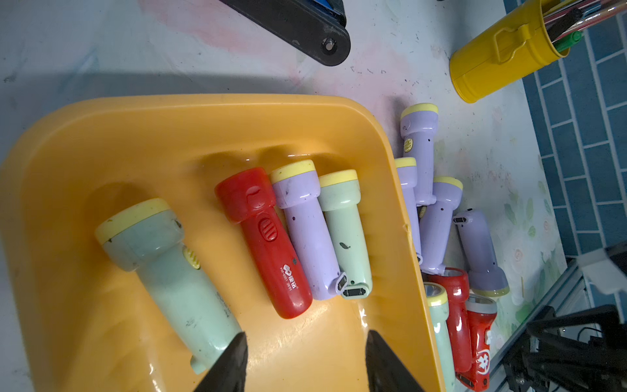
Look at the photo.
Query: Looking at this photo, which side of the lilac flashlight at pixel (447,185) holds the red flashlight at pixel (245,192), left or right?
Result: left
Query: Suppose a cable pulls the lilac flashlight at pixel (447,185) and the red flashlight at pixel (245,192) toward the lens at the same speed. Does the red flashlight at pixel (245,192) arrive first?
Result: yes
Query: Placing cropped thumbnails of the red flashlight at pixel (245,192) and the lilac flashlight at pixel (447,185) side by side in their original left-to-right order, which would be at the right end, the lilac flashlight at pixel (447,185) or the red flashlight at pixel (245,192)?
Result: the lilac flashlight
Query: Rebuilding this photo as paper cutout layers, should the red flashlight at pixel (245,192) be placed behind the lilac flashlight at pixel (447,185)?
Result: no
